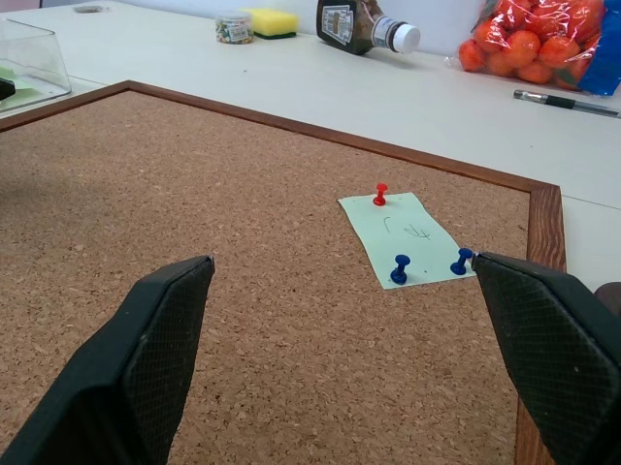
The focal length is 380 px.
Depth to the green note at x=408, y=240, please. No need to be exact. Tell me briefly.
Close to 200 mm.
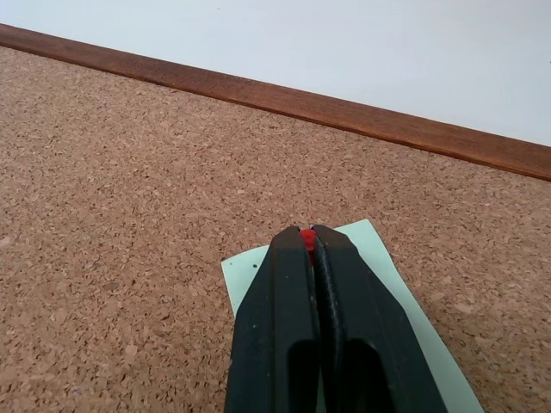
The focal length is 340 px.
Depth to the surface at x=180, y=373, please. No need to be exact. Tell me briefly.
Close to 85 mm.
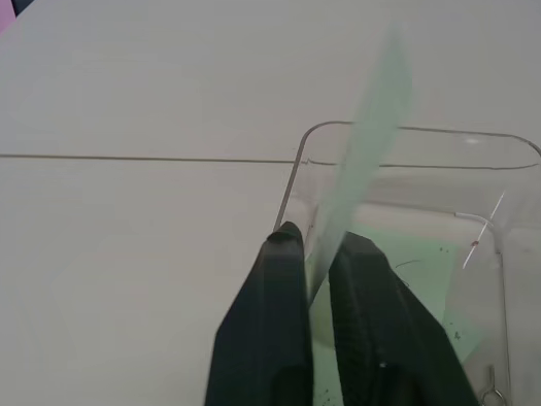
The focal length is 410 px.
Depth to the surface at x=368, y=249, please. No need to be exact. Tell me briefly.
Close to 79 mm.
